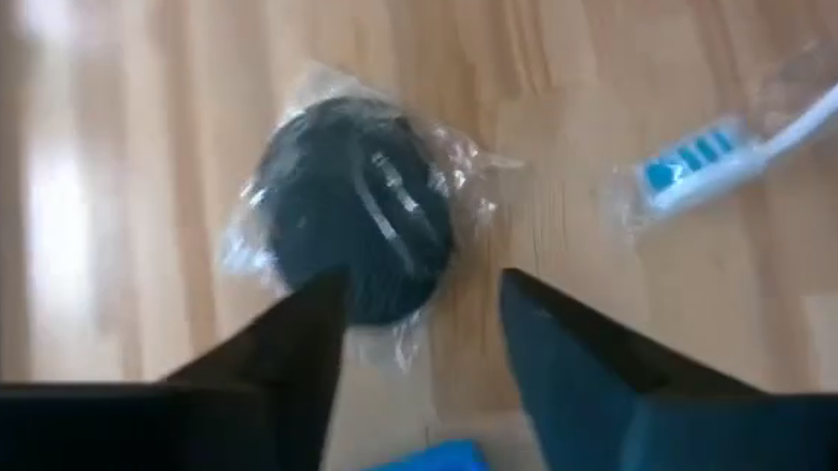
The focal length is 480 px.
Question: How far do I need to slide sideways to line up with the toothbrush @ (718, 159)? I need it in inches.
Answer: Best guess: 4.1 inches to the right.

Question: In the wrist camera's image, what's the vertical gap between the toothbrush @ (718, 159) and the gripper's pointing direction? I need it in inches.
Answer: Around 0.7 inches up, I think.

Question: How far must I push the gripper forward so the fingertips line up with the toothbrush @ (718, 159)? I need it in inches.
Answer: 2.3 inches.

